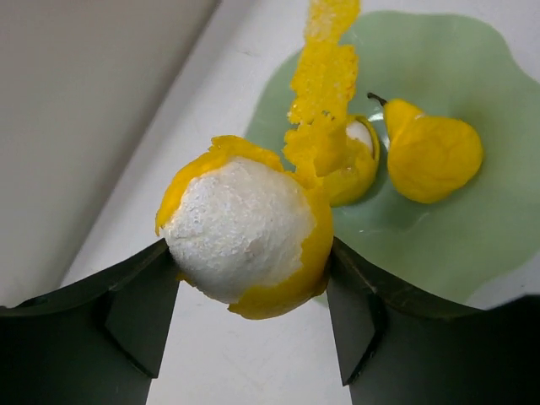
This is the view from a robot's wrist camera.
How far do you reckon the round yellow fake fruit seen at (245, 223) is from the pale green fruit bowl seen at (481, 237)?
0.240 m
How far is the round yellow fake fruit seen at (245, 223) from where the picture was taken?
0.112 m
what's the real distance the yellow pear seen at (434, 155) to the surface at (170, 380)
0.407 m
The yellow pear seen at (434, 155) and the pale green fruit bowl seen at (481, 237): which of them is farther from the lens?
The pale green fruit bowl
